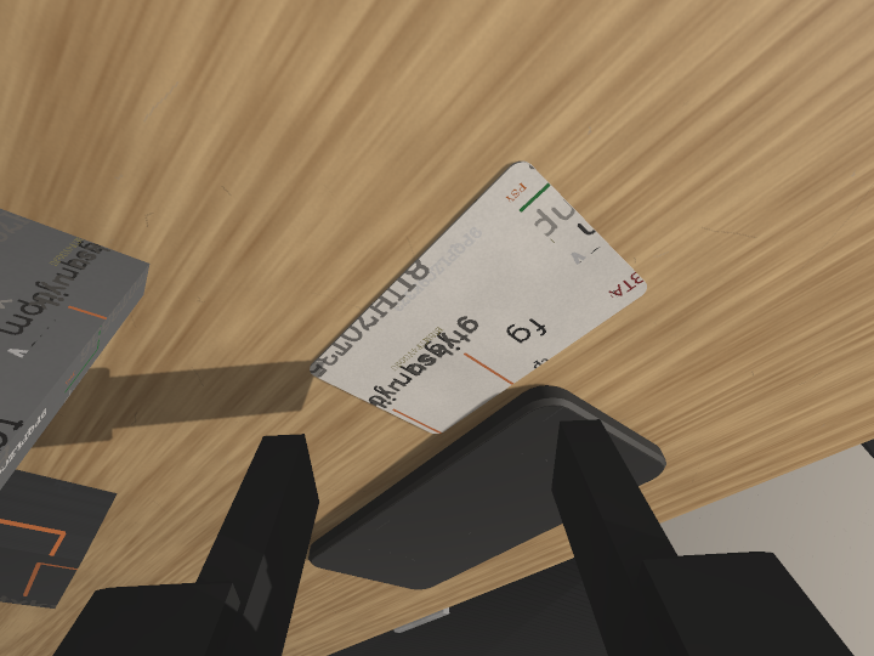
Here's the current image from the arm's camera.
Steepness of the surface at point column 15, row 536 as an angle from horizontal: 90 degrees
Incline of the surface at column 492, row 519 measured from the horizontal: 0 degrees
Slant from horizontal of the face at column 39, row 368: 90 degrees
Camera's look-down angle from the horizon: 48 degrees
